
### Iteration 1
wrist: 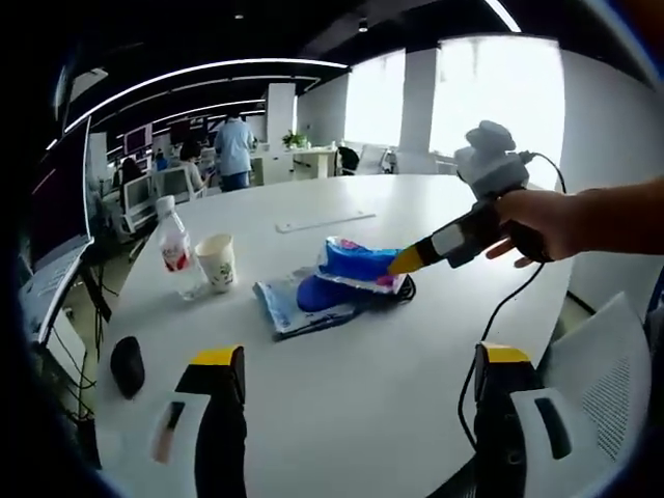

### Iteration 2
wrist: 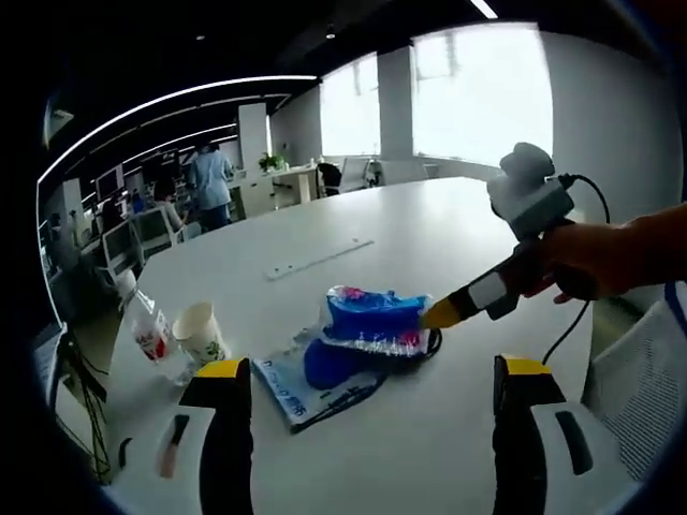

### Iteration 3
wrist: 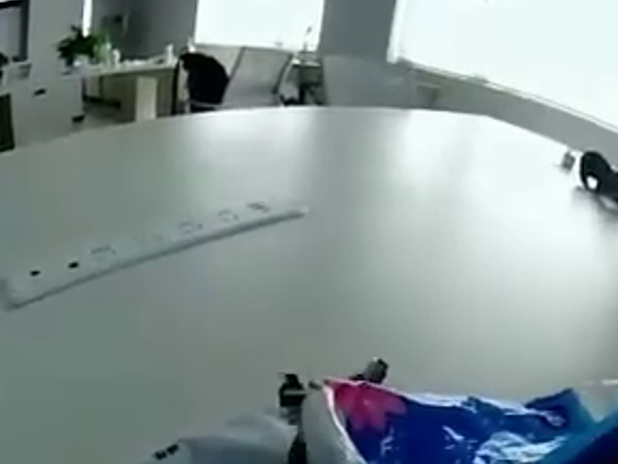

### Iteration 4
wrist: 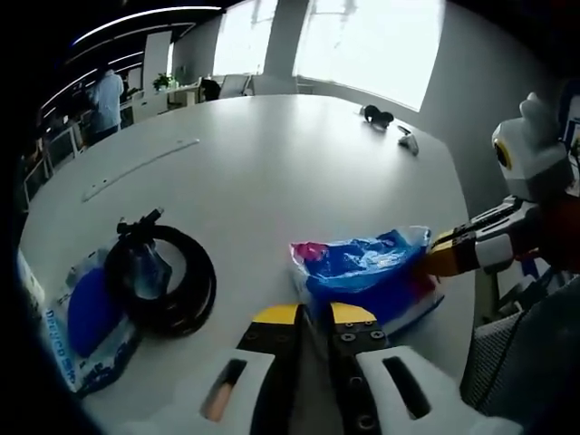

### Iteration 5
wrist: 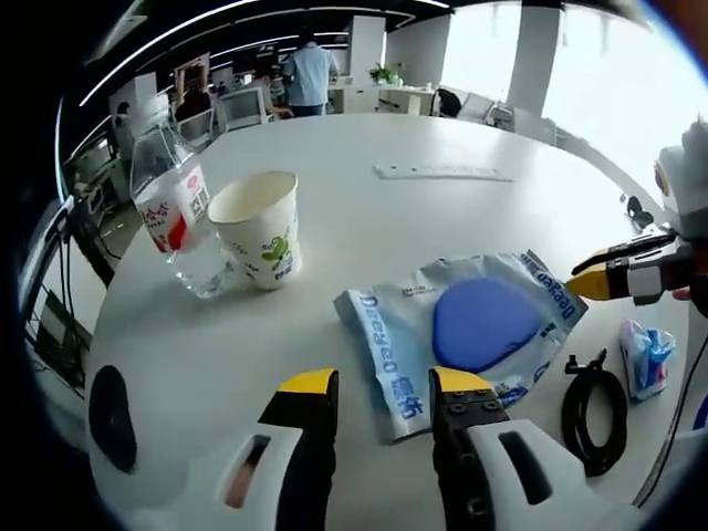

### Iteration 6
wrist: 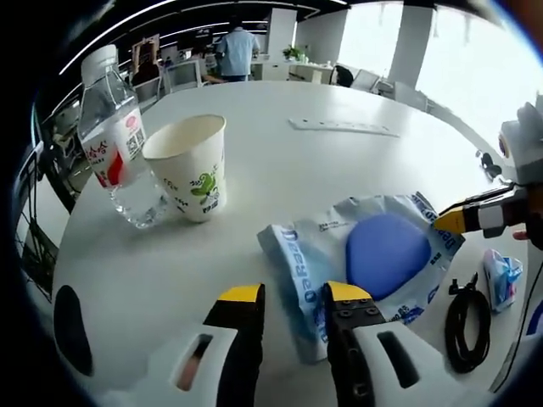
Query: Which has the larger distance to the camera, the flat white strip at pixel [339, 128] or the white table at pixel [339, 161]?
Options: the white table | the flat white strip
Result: the flat white strip
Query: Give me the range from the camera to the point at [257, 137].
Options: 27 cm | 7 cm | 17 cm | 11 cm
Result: 27 cm
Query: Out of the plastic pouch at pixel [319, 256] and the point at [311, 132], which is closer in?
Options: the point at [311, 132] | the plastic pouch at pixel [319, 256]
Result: the plastic pouch at pixel [319, 256]
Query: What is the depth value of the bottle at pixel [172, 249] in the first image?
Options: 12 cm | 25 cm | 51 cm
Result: 25 cm
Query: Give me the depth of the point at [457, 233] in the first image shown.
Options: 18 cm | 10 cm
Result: 18 cm
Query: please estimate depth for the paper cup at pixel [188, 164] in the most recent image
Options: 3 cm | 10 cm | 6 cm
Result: 10 cm
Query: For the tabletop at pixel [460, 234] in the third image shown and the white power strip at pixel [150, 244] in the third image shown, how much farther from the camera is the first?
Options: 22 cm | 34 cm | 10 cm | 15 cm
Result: 10 cm
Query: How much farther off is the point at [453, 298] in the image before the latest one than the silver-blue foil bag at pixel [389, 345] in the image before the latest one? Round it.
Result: 3 cm
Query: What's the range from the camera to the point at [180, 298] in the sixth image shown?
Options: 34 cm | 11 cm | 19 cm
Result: 11 cm
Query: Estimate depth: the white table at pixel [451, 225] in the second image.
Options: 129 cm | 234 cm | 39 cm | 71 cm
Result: 71 cm
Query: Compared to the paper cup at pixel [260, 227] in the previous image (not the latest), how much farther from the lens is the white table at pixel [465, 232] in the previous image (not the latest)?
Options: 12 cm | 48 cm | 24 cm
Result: 12 cm
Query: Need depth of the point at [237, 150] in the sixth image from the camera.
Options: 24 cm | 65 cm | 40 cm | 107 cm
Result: 24 cm
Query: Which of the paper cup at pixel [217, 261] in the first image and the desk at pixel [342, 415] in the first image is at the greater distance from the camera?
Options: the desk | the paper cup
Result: the paper cup
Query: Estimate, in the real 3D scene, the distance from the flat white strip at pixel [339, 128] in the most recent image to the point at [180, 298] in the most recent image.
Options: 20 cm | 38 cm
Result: 38 cm
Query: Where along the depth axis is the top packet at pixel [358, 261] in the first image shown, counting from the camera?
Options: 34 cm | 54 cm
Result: 34 cm
